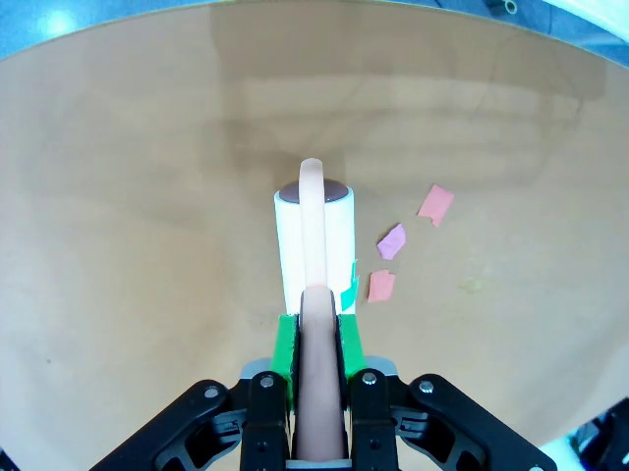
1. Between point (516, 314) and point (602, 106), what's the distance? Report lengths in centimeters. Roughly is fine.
approximately 23 centimeters
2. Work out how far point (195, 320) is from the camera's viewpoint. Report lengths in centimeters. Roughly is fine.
approximately 25 centimeters
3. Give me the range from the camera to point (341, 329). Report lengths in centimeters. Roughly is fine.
approximately 14 centimeters
